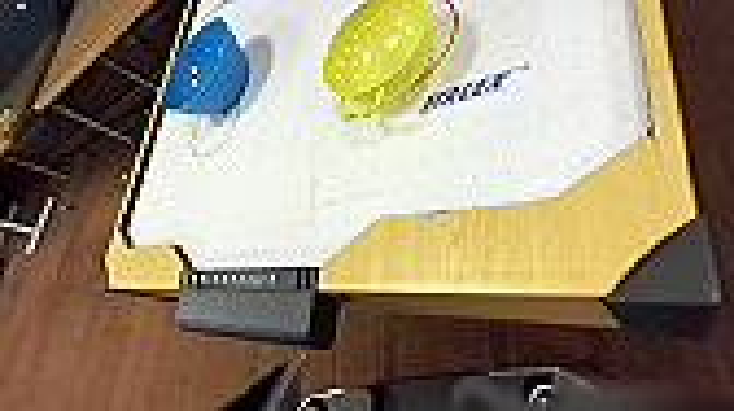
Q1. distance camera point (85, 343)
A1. approximately 2.652 meters

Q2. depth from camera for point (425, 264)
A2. approximately 0.298 meters

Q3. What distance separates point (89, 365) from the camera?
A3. approximately 2.482 meters

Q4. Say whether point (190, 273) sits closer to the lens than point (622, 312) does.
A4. no

